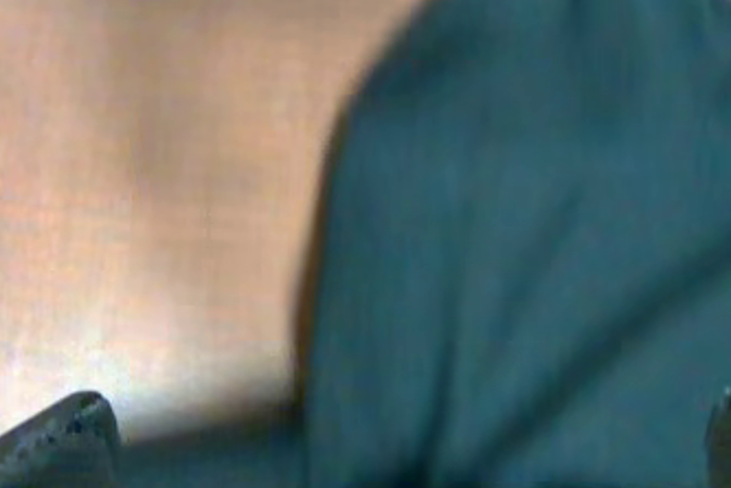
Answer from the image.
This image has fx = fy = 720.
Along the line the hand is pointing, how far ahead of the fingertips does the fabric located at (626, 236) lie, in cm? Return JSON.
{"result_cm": 19.1}
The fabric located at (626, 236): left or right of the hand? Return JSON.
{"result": "right"}
